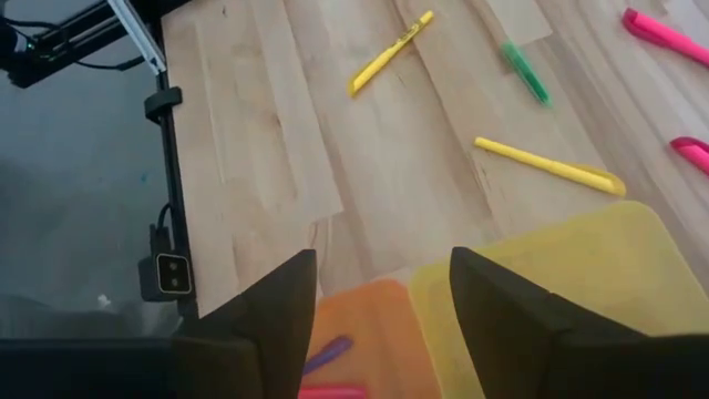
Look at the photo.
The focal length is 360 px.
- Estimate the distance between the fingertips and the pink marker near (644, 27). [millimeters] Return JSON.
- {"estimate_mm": 410}
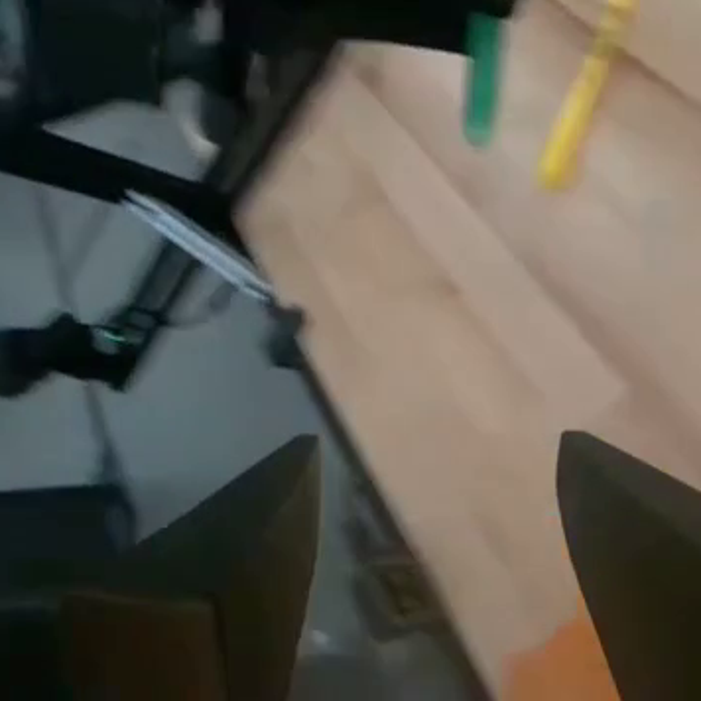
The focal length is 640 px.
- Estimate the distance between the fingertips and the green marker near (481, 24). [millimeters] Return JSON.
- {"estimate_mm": 159}
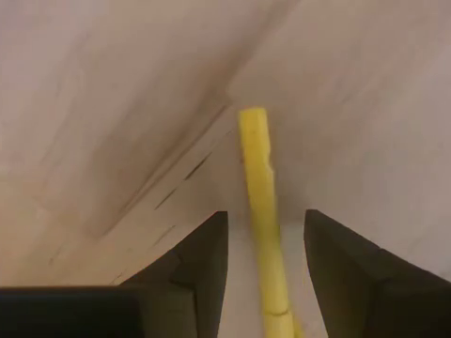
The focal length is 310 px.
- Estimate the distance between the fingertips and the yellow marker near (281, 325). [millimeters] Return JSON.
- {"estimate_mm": 43}
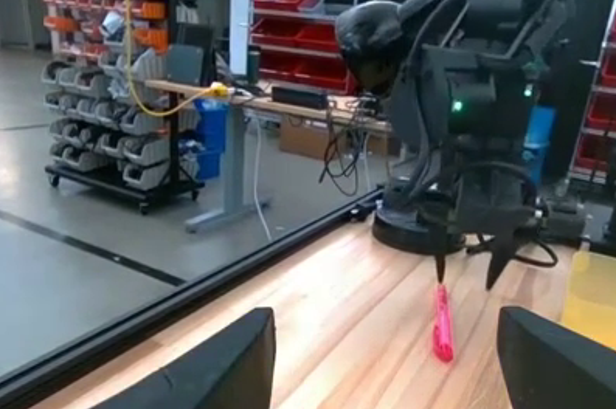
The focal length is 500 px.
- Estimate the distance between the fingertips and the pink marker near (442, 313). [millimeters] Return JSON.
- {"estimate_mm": 382}
